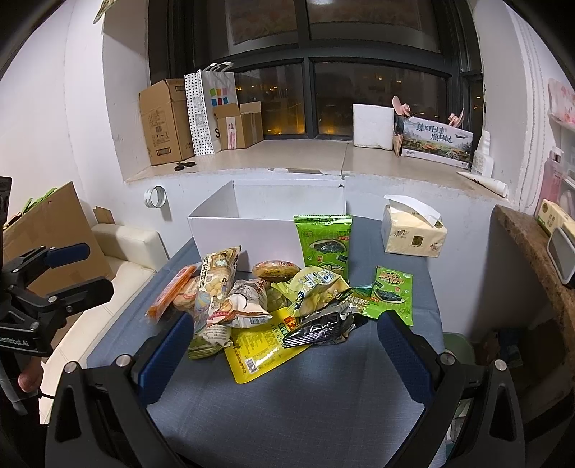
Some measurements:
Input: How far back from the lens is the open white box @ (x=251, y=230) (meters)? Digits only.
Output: 0.363
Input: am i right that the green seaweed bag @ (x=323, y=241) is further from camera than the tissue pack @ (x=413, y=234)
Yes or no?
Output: no
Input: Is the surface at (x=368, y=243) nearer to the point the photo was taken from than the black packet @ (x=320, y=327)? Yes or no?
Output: no
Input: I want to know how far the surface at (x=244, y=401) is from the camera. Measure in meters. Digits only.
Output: 0.226
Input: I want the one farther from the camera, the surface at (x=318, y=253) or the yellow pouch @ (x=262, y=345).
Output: surface at (x=318, y=253)
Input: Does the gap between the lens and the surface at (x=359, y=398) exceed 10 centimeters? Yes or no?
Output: yes
